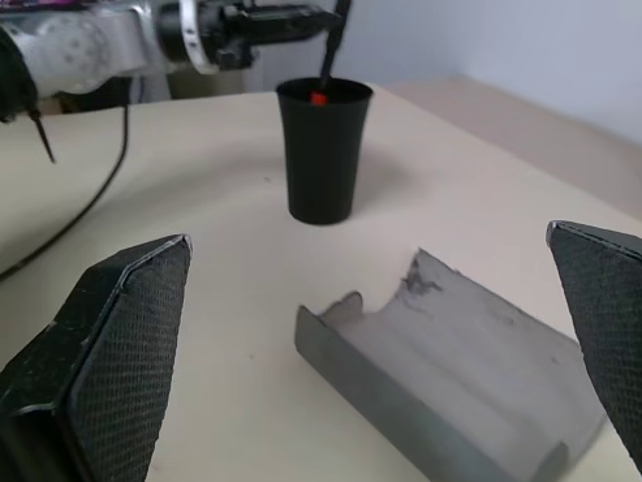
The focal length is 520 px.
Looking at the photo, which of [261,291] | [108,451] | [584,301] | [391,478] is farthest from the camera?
[261,291]

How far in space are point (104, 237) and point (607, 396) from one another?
0.408m

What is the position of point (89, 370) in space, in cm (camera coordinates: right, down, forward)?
(-2.7, 1.5, 6.2)

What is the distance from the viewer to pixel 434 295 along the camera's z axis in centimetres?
34.8

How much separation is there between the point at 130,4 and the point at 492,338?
355 millimetres

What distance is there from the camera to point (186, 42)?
0.380 meters

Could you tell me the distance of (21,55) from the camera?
13.51 inches

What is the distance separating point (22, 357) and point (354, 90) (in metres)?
0.412

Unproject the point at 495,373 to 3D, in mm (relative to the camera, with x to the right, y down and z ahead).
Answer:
(104, 78, 311)

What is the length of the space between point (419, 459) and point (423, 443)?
1.1 cm

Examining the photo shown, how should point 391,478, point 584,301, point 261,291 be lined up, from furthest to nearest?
1. point 261,291
2. point 391,478
3. point 584,301

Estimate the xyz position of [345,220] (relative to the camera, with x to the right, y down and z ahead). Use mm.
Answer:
(23, -18, 461)

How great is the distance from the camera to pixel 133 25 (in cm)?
38.3

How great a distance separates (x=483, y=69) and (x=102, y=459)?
2.951ft

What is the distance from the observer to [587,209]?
502 mm

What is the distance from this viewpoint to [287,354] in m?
0.321

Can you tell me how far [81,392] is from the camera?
6.0cm

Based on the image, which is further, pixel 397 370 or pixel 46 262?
pixel 46 262

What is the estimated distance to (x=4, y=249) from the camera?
15.99 inches

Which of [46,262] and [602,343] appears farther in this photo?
[46,262]

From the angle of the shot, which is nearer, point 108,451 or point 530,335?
point 108,451

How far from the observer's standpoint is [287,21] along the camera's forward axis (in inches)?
14.64

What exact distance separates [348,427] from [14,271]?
27.4 cm
